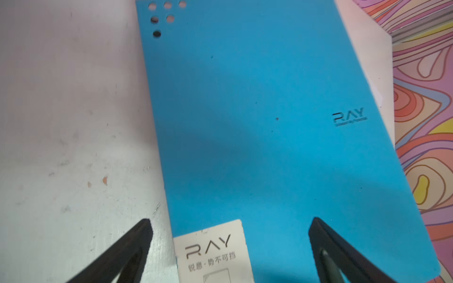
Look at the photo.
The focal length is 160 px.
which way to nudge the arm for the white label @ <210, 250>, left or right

For the white label @ <210, 250>, it's left.

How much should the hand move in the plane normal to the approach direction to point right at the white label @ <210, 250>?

It's 1.3 cm to the left and 5.4 cm down.

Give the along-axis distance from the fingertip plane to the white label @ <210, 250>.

2.1 cm or so.

